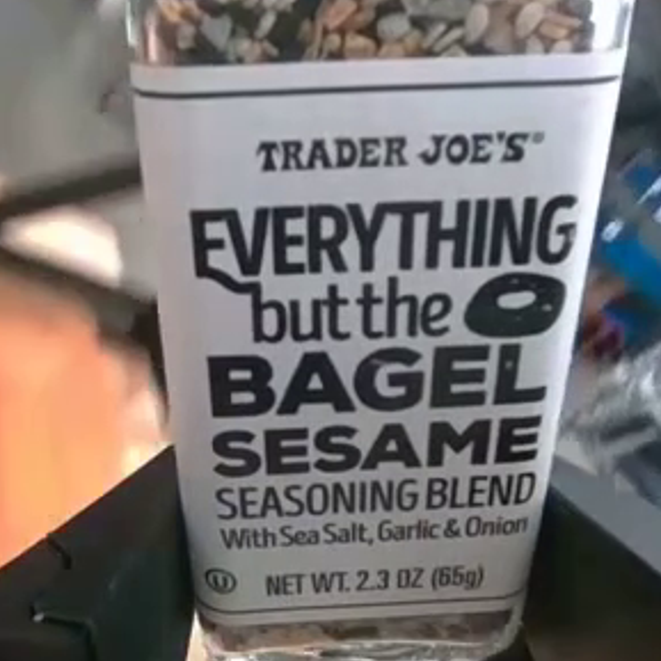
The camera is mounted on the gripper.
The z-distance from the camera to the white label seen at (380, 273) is 7 cm.
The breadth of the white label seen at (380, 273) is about 4 cm.
